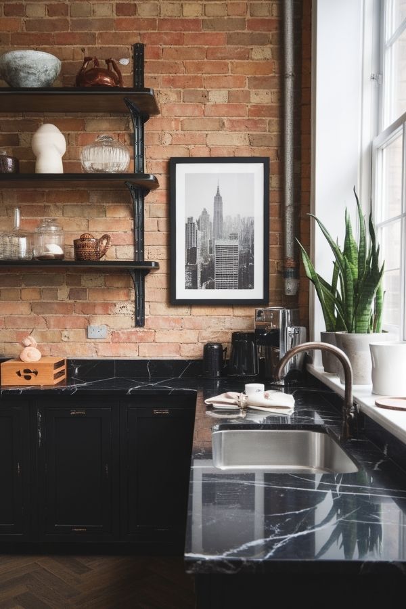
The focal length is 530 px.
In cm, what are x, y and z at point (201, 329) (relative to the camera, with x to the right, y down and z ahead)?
(-1, 14, 300)

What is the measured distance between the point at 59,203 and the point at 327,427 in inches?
77.6

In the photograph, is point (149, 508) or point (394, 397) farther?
point (149, 508)

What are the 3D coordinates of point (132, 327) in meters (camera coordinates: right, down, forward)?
(-0.40, 0.13, 3.00)

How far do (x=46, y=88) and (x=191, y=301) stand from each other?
1320 millimetres

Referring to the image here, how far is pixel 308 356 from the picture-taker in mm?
2816

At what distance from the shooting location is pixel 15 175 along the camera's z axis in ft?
8.96

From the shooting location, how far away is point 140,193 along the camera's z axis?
9.62 ft

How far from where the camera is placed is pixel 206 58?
294 cm

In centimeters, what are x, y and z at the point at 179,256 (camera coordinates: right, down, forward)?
(-13, -27, 296)

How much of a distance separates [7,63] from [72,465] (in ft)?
6.66

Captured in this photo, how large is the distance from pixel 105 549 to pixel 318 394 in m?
1.26

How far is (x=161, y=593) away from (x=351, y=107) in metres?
2.41

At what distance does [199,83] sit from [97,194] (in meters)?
0.84

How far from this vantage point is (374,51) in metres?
2.59

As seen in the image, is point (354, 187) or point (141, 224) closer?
point (354, 187)

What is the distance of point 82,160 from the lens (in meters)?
2.80

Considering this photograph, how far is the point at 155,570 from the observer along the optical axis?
7.97ft

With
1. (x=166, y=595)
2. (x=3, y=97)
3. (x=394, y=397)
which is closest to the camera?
(x=394, y=397)

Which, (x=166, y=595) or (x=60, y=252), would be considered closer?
(x=166, y=595)

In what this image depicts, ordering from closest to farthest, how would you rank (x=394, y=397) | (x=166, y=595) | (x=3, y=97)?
(x=394, y=397) → (x=166, y=595) → (x=3, y=97)

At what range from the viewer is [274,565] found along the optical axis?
0.92 metres

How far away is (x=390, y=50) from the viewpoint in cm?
245
